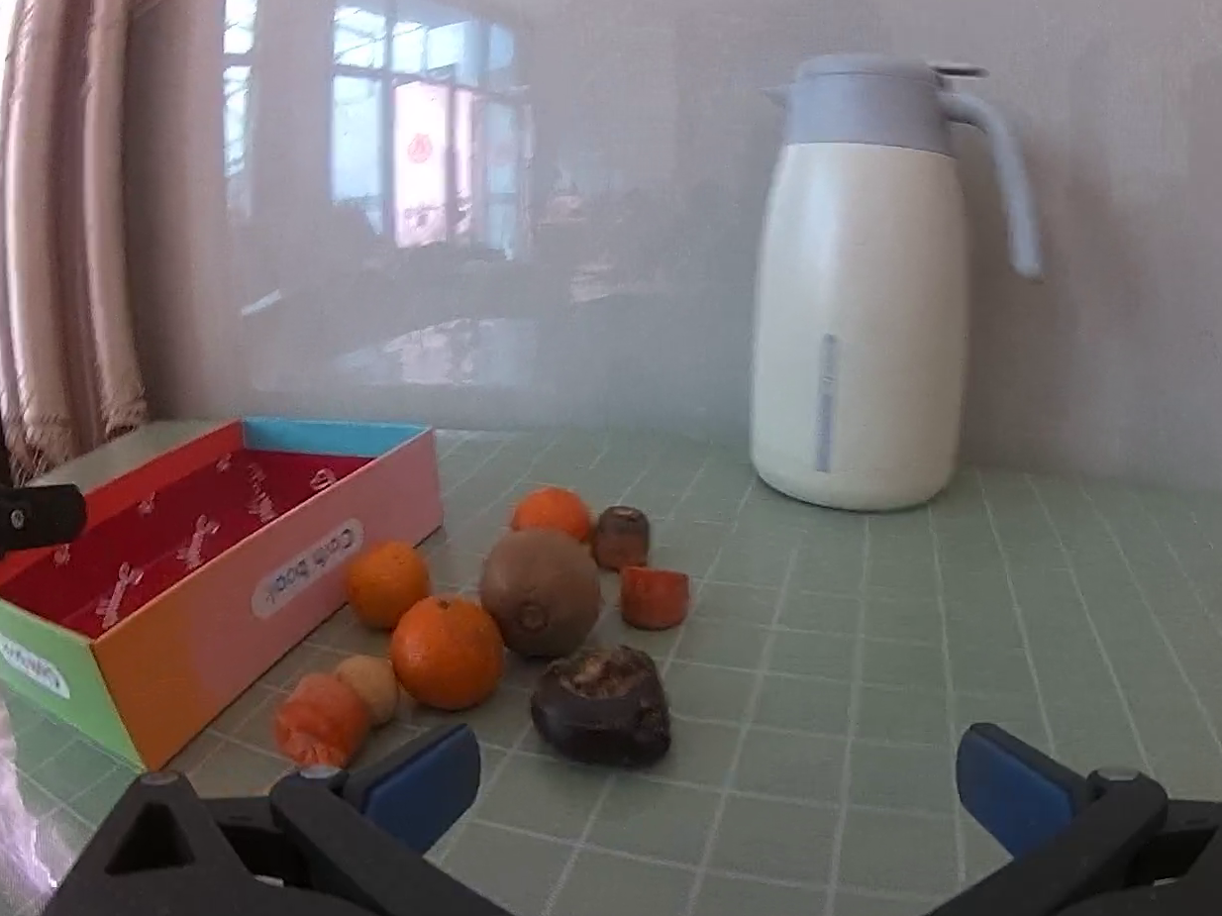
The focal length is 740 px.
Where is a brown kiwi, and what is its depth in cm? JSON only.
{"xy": [537, 582], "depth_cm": 26.5}
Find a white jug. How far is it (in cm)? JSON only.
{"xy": [862, 287], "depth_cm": 36.7}
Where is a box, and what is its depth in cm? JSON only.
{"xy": [245, 564], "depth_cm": 24.4}
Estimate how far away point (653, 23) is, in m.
0.437
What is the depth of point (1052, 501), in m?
0.436
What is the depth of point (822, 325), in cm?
38.0
